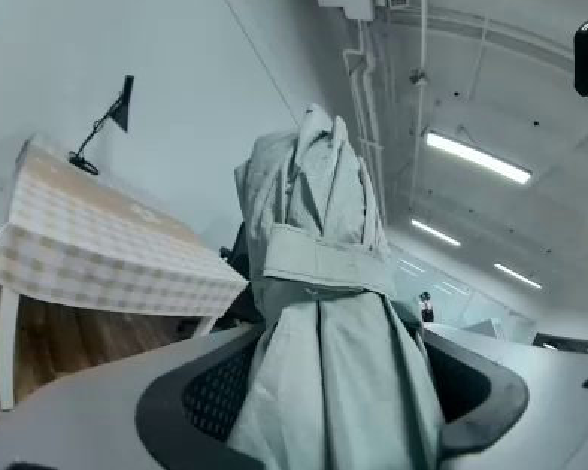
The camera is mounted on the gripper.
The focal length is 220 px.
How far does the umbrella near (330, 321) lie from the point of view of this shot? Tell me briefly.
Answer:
It's 0.3 ft away.
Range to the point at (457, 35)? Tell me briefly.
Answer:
4.0 ft from the camera.
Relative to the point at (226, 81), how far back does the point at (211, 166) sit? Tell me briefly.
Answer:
Roughly 1.1 ft farther from the camera.
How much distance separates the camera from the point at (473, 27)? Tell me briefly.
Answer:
Roughly 3.5 ft.
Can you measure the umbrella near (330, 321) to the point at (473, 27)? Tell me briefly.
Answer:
Roughly 8.2 ft.
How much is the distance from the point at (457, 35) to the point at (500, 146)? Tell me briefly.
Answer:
Around 5.7 ft, point to point.
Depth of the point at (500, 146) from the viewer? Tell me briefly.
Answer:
It's about 6.9 ft away.
